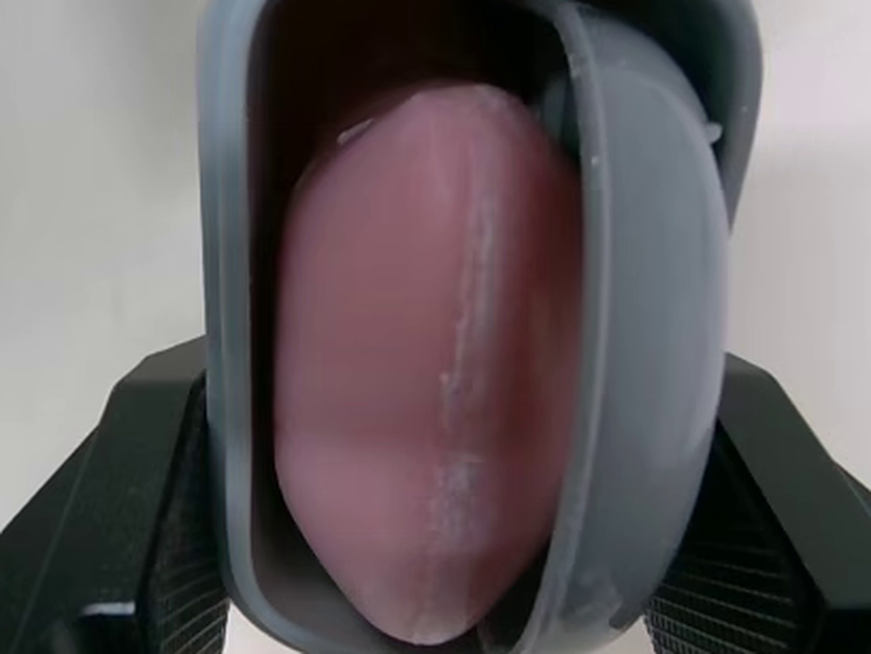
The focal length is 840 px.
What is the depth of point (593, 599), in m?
0.06
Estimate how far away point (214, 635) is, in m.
0.07
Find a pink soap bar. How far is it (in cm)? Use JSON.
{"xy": [424, 356], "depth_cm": 5.7}
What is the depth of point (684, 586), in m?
0.07
